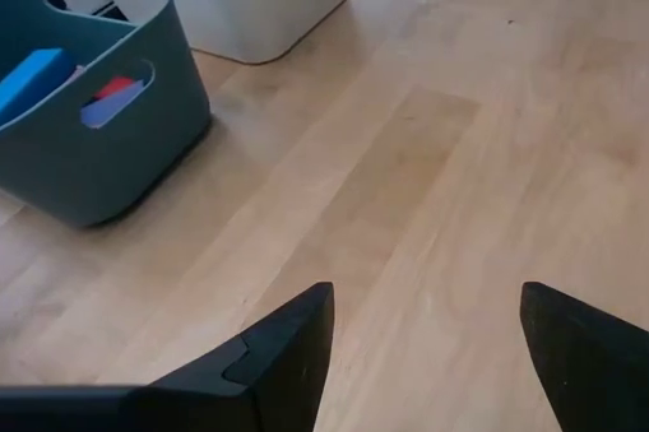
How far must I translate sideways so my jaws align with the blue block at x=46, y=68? 233 mm left, roughly.
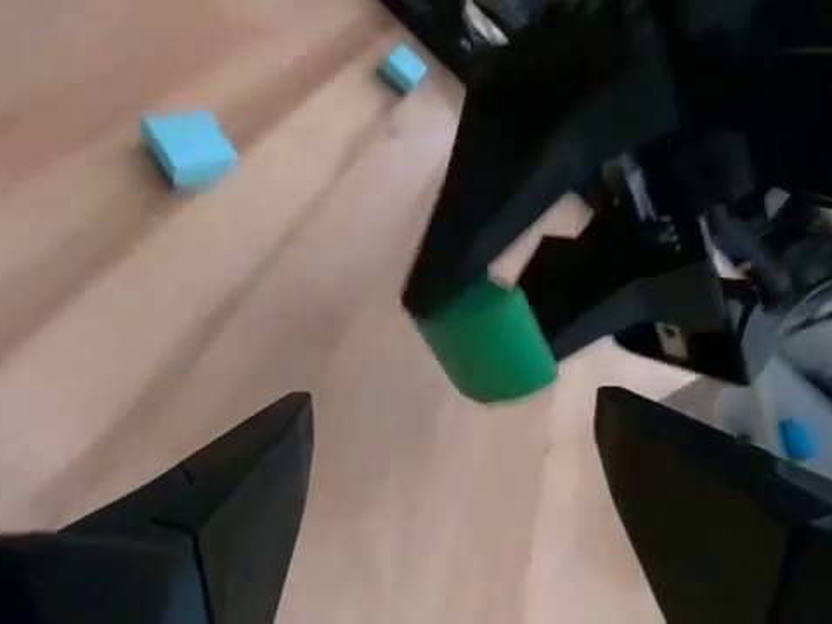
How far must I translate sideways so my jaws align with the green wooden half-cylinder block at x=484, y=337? 11 mm right, roughly.
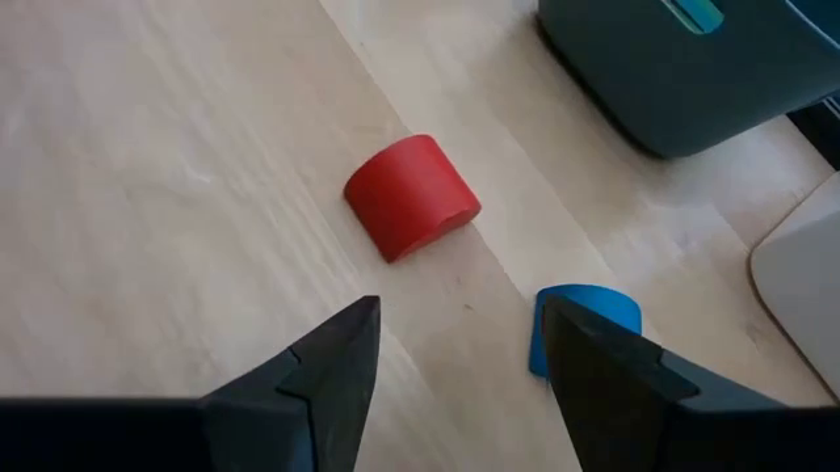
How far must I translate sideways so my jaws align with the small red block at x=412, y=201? 13 mm left, roughly.
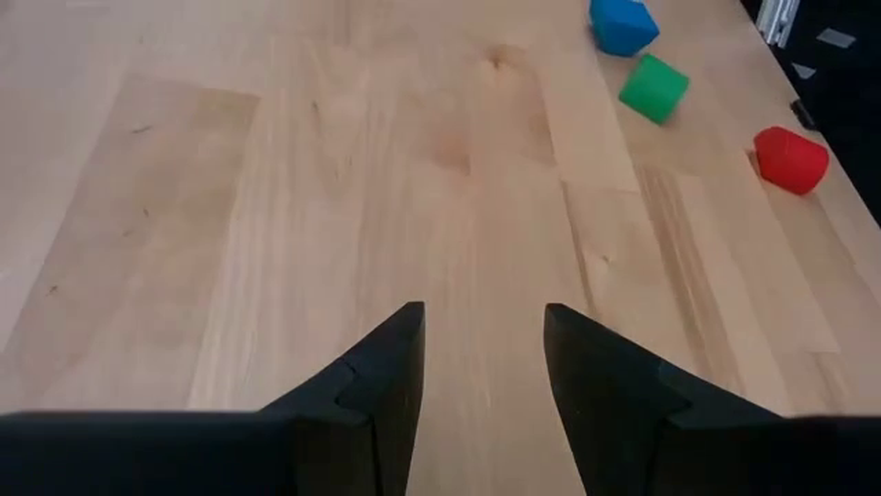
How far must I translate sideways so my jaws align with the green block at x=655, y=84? 111 mm right, roughly.
